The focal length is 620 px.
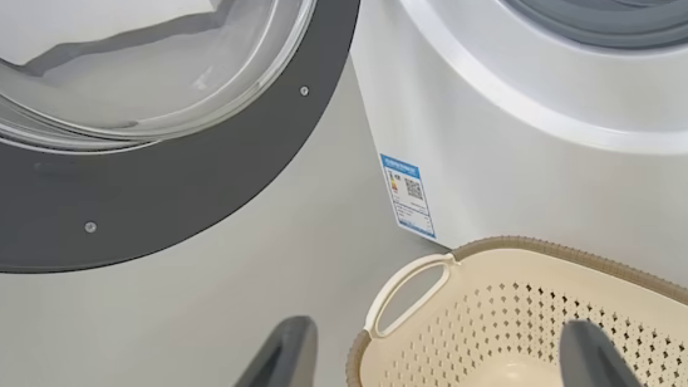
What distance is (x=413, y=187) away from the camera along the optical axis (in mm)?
683

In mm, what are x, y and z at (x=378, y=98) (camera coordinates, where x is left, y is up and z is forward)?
(-36, 97, 642)

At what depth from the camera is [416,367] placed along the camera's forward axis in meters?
0.497

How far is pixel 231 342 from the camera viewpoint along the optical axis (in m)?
0.695

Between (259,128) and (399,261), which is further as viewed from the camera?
(399,261)

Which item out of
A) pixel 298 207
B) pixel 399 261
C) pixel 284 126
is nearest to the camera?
pixel 284 126

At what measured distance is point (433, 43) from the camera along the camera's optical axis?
0.537 meters

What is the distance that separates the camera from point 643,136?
436 mm

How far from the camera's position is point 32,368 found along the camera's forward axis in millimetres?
749

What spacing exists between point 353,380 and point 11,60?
29.8 cm

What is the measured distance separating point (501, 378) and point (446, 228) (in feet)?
0.616

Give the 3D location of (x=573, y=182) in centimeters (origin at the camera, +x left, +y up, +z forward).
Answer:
(-19.0, 0.9, 49.6)

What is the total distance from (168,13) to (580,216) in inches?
14.02

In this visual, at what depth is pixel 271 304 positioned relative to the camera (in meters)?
0.727

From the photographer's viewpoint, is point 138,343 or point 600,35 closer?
point 600,35

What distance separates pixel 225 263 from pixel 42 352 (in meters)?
0.237

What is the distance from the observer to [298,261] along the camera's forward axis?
785 mm

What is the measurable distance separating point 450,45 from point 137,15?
0.818 feet

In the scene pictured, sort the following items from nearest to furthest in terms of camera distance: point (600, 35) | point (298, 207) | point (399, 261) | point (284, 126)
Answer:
point (600, 35) → point (284, 126) → point (399, 261) → point (298, 207)

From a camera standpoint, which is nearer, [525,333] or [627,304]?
[627,304]

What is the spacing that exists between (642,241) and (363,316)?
1.030ft

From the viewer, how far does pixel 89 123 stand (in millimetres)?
419

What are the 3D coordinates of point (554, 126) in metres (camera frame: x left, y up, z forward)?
(-0.170, 0.054, 0.487)
